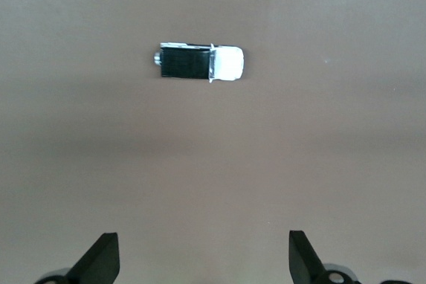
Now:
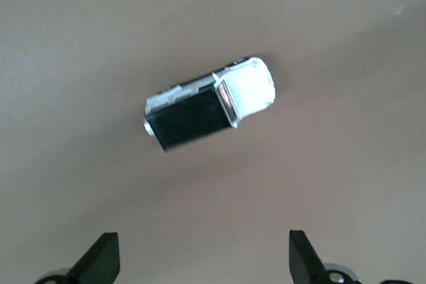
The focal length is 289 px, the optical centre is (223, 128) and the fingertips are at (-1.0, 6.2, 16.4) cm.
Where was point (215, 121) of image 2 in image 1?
[201, 72]
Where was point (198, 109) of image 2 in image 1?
[194, 59]
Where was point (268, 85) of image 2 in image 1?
[240, 67]
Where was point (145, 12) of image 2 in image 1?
out of view
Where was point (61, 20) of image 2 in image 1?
out of view
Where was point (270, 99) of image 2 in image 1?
[237, 77]
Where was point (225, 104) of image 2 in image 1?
[211, 65]
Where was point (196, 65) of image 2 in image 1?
[201, 37]
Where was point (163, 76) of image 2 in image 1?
[177, 34]
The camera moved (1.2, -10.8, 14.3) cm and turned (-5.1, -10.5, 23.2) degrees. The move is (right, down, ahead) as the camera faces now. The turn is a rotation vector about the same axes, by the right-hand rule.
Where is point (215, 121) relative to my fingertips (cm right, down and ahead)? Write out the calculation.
Match in image 1: (201, 72)
Lens distortion: small
Corrected for the turn = (201, 72) rotated by (5.1, 10.5, -23.2) degrees = (227, 49)
Disparity in y = 49 − 121 = -72 px
Pixels from centre = 49 − 128 = -79 px
Depth = (focal length × move down − pixels from centre × move ahead) / disparity = (289 × (-10.8) − (-79) × 14.3) / (-72) = (-3121.2 − (-1129.7)) / (-72) = -1991.5 / (-72) = 27.7 cm
Right of the camera = (x − centre x) × depth / focal length = (215 − 223) × 27.7 / 289 = -0.8 cm
Down from the camera = (y − centre y) × depth / focal length = (121 − 128) × 27.7 / 289 = -0.7 cm
Offset = (right, down, depth) − fingertips = (-0.8, -0.7, 27.7) − (-1.0, 6.2, 16.4) = (0.2, -6.9, 11.3) cm
Between the fingers? no
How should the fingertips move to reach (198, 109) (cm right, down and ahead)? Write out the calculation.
Match in image 1: (194, 59)
Lens distortion: small
Corrected for the turn = (194, 59) rotated by (5.1, 10.5, -23.2) degrees = (215, 39)
Disparity in y = 39 − 109 = -70 px
Pixels from centre = 39 − 128 = -89 px
Depth = (focal length × move down − pixels from centre × move ahead) / disparity = (289 × (-10.8) − (-89) × 14.3) / (-70) = (-3121.2 − (-1272.7)) / (-70) = -1848.5 / (-70) = 26.4 cm
Right of the camera = (x − centre x) × depth / focal length = (198 − 223) × 26.4 / 289 = -2.3 cm
Down from the camera = (y − centre y) × depth / focal length = (109 − 128) × 26.4 / 289 = -1.7 cm
Offset = (right, down, depth) − fingertips = (-2.3, -1.7, 26.4) − (-1.0, 6.2, 16.4) = (-1.3, -7.9, 10.0) cm
Between the fingers? no
